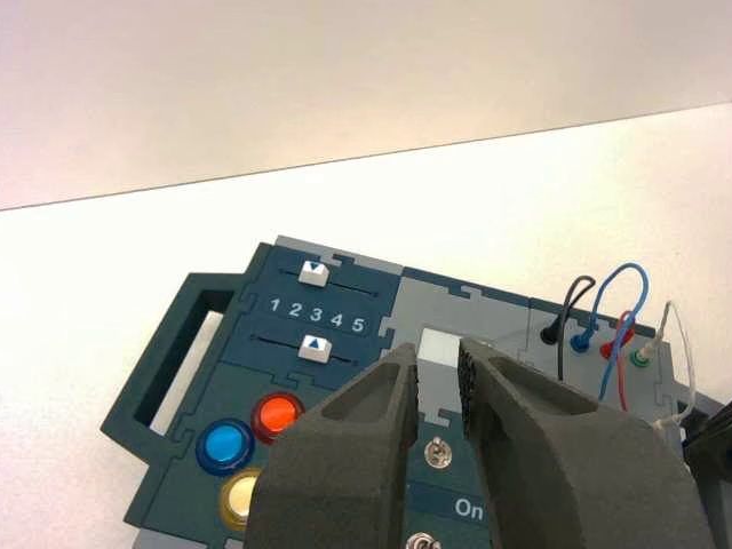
**whats closer to the camera the small silver top toggle switch at (438, 454) or the blue-grey button box at (265, 297)
[1] the small silver top toggle switch
[2] the blue-grey button box**
1

**Which object has the greater depth, the surface at (470, 320) or the surface at (595, 197)?
[1] the surface at (470, 320)
[2] the surface at (595, 197)**
2

**The surface at (30, 406) is how far from the camera?
[1] 147 millimeters
[2] 235 millimeters
[3] 92 millimeters
[4] 375 millimeters**
4

